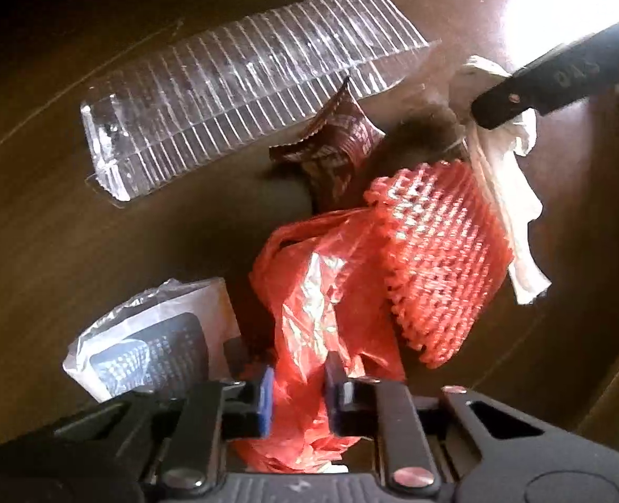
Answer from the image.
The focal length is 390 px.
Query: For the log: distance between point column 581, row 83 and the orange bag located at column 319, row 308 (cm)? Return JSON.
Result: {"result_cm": 13.8}
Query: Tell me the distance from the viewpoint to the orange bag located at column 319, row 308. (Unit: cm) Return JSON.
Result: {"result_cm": 14.2}
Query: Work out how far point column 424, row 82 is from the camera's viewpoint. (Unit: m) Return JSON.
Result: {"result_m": 0.221}
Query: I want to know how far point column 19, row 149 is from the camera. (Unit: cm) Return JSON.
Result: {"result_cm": 16.3}
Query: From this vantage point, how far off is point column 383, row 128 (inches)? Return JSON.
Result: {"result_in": 8.4}
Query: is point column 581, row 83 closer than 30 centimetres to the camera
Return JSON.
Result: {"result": true}
